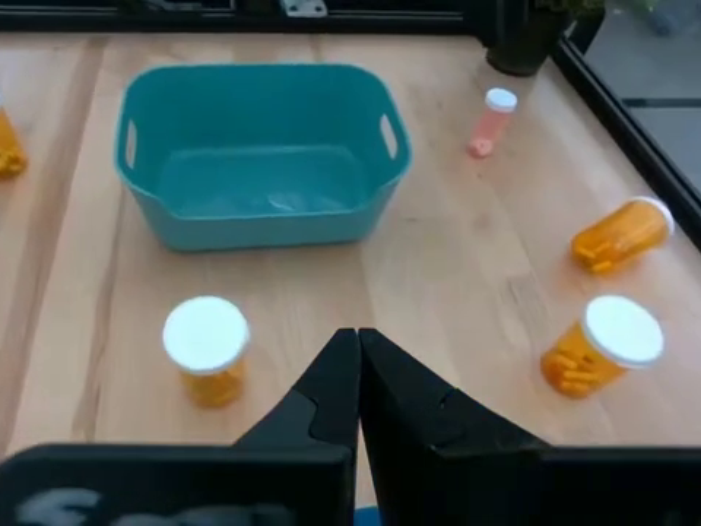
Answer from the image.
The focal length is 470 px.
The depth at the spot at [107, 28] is 51.9 centimeters.
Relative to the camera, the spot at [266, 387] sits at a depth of 30.2 centimeters.
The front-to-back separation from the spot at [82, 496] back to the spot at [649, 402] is 30.3 centimeters.
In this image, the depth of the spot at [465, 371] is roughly 33.1 centimeters.
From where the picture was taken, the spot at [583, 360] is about 31.2 centimeters away.
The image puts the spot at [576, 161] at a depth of 48.8 centimeters.
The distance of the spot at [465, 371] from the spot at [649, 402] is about 12.6 centimeters.
